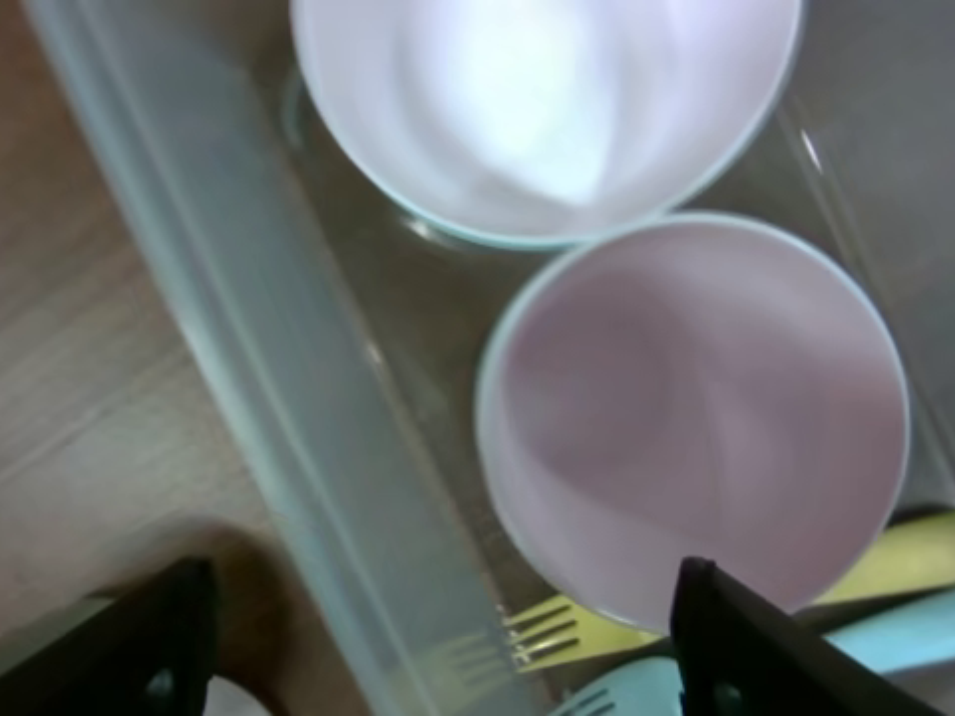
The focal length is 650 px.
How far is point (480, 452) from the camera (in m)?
0.22
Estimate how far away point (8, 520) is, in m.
0.24
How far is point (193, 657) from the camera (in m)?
0.09
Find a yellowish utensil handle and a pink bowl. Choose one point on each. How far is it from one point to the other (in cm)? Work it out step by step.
Yellowish utensil handle: pixel (932, 553), depth: about 20.7 cm
Pink bowl: pixel (693, 406), depth: about 20.9 cm
Offset in the image plane: about 9.1 cm
Depth offset = 20.9 - 20.7 = 0.2 cm
Straight-line distance = sqrt(offset in the image plane^2 + depth offset^2) = sqrt(9.1^2 + 0.2^2) = 9.1 cm
